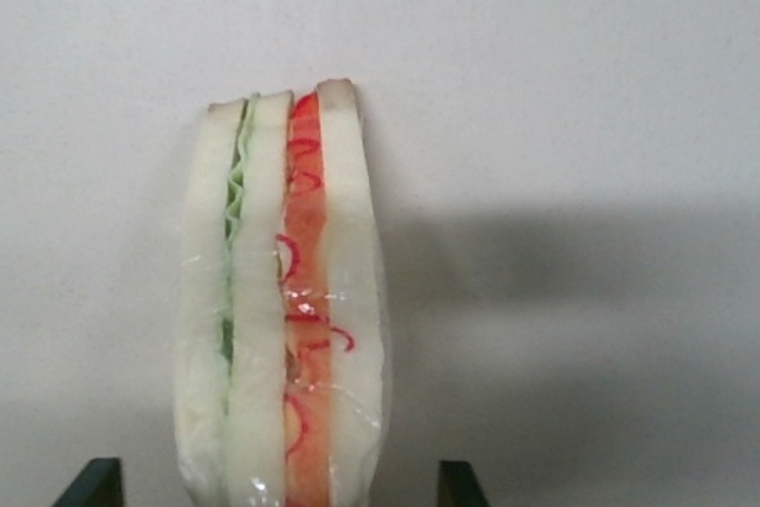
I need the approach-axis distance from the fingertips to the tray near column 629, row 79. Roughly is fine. 0.05 m forward.
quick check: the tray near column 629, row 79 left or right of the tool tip Right for the tray near column 629, row 79.
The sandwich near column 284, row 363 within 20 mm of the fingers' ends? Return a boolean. false
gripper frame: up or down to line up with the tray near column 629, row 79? It's up.
